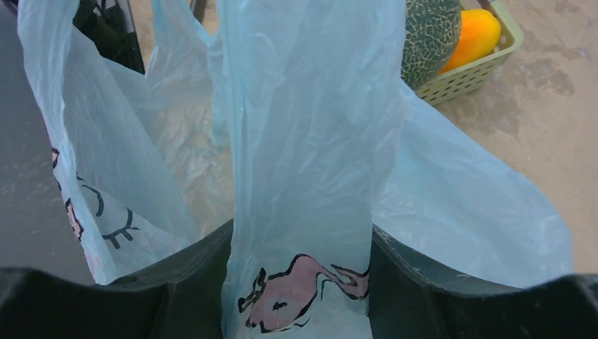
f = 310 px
If this photo were rotated 180 degrees, would the netted melon at pixel column 432, row 14 end up right of centre?
A. yes
B. no
B

If the left and right halves of the photo were swapped, would the netted melon at pixel column 432, row 14 end up in the left half?
A. yes
B. no
A

Would a person facing the camera need to reach to their right to get the basket at pixel column 462, row 80?
A. no
B. yes
A

